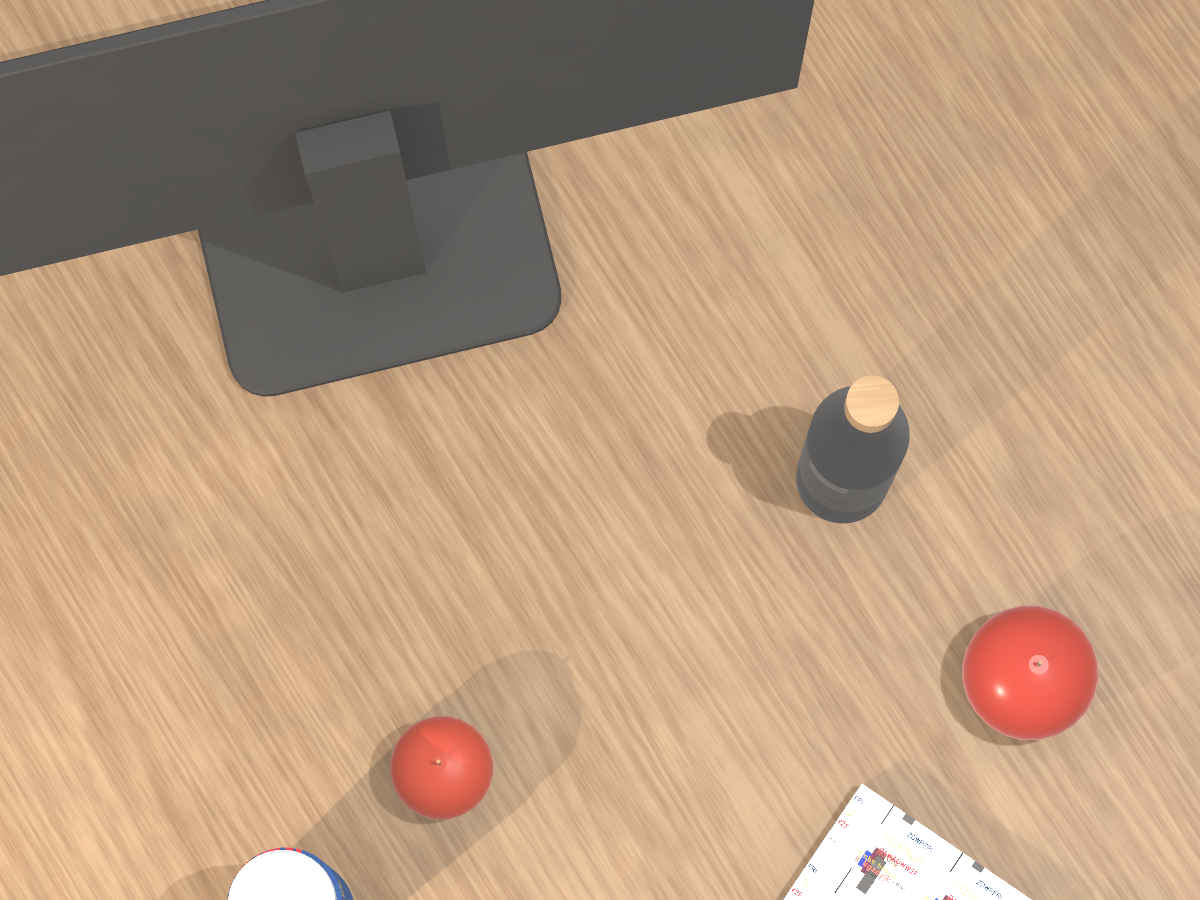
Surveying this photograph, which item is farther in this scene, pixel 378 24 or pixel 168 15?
pixel 168 15

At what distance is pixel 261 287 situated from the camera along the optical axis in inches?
80.65

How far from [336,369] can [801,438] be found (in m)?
0.302

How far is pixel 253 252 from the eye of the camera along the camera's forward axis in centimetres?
205.3

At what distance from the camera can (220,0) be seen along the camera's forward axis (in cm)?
209.8

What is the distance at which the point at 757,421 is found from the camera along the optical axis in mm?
2041

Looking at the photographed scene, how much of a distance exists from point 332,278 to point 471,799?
35.4cm

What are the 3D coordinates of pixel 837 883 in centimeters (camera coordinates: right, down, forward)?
(14.7, 26.9, 196.4)

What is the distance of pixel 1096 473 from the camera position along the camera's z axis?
2034mm

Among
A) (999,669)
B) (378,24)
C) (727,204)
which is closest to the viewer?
(378,24)

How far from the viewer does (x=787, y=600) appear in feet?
6.621

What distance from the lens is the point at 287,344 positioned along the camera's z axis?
2.041m

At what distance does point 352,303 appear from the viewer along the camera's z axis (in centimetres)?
204.6

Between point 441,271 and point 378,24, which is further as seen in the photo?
point 441,271

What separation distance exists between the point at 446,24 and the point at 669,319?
421mm

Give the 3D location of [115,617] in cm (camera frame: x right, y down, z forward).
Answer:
(-30.8, 10.7, 201.6)

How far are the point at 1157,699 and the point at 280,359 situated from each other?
23.61 inches
